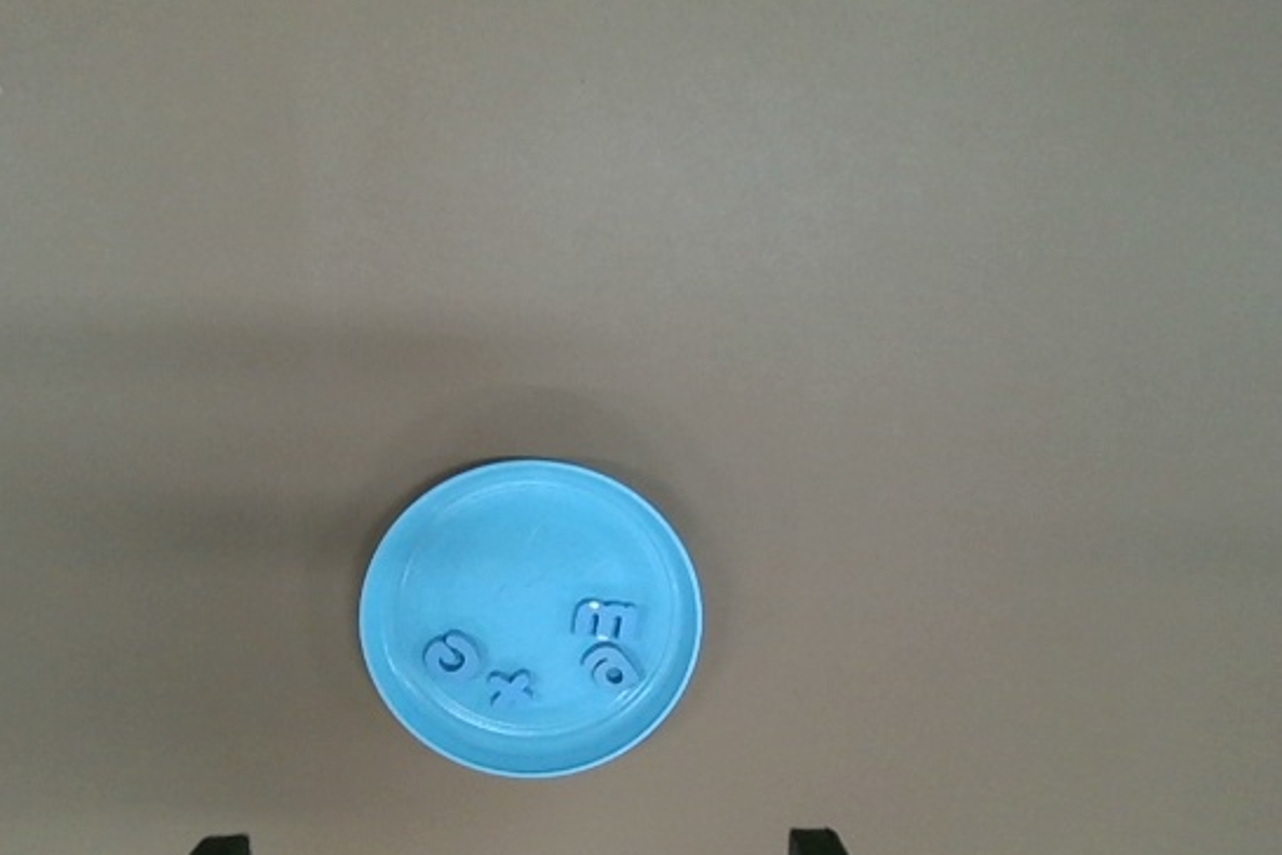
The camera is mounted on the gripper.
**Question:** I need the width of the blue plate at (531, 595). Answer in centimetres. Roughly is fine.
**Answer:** around 20 cm

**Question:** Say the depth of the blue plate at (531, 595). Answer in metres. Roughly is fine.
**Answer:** around 0.54 m

